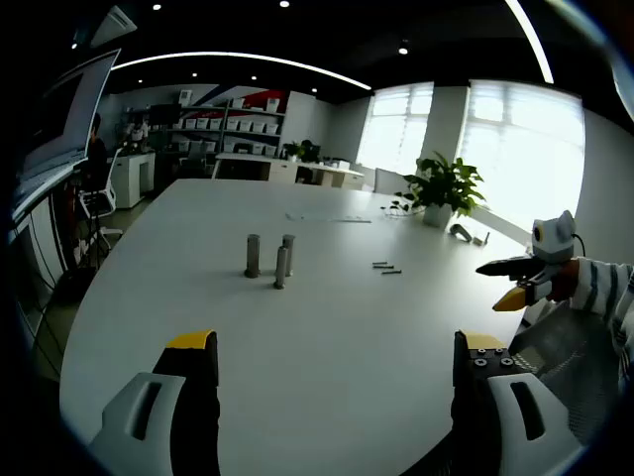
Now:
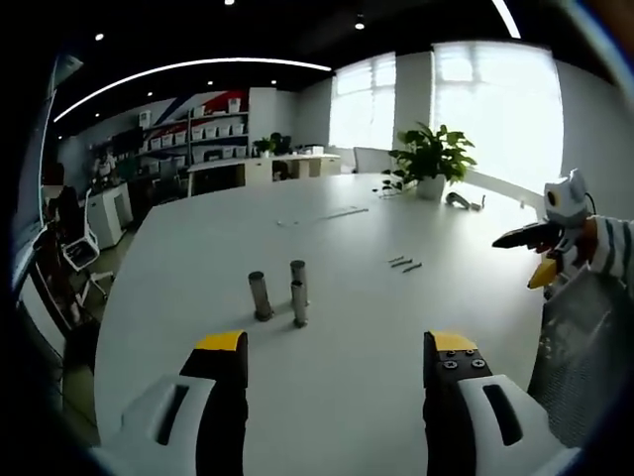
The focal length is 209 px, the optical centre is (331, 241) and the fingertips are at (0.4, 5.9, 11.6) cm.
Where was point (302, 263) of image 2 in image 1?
[292, 237]
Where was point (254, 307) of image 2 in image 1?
[245, 266]
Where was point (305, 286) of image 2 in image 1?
[291, 257]
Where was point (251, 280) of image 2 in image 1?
[248, 241]
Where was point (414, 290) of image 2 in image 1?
[388, 290]
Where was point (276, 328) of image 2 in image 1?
[258, 284]
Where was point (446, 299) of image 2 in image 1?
[416, 306]
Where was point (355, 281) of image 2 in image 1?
[337, 270]
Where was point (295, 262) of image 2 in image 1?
[287, 235]
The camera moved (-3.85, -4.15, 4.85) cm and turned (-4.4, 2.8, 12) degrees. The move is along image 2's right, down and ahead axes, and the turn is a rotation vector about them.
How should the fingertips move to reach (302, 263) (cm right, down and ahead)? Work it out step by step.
In image 1: (292, 237)
Lens distortion: small
With the camera's turn undone = (292, 237) rotated by (4.4, -2.8, -12) degrees = (280, 230)
Shift in y = 230 - 263 = -33 px
Pixels from centre = 230 - 241 = -11 px
Depth = (focal length × move down - pixels from centre × move ahead) / shift = (209 × (-4.15) - (-11) × 4.85) / (-33) = (-867.35 - (-53.35)) / (-33) = -814 / (-33) = 24.7 cm
Right of the camera = (x - centre x) × depth / focal length = (302 - 331) × 24.7 / 209 = -3.4 cm
Down from the camera = (y - centre y) × depth / focal length = (263 - 241) × 24.7 / 209 = 2.6 cm
From the fingertips = (right, down, depth) - fingertips = (-3.4, 2.6, 24.7) - (0.4, 5.9, 11.6) = (-3.8, -3.3, 13.1) cm
Between the fingers? no
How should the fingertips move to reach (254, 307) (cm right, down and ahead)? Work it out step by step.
In image 1: (245, 266)
Lens distortion: too large to triangulate
Depth by eye ≈ 26.6 cm
Right of the camera ≈ -10.7 cm
Down from the camera ≈ 9.1 cm
From the fingertips = (right, down, depth) - fingertips = (-10.7, 9.1, 26.6) - (0.4, 5.9, 11.6) = (-11.1, 3.2, 15.0) cm
Between the fingers? no
